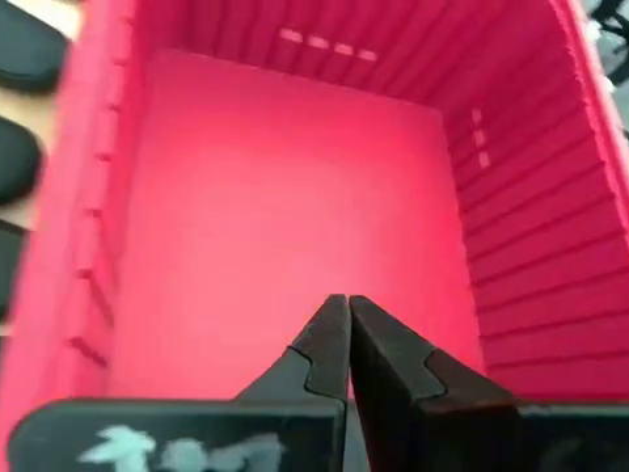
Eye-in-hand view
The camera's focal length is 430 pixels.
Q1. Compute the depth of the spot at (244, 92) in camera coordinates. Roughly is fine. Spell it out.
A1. four hundred ninety-six millimetres

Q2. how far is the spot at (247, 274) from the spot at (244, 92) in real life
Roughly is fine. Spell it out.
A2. two hundred nineteen millimetres

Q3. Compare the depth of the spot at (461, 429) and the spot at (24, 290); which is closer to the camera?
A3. the spot at (461, 429)

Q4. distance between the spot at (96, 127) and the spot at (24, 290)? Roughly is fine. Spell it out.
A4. ninety millimetres

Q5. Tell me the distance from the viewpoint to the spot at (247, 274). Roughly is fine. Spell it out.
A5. four hundred twenty-three millimetres

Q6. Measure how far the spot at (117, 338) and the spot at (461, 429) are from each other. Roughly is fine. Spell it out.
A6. three hundred seventy-two millimetres

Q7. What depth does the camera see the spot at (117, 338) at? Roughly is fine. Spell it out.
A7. three hundred sixty millimetres

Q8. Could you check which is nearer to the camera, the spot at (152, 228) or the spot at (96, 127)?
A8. the spot at (96, 127)

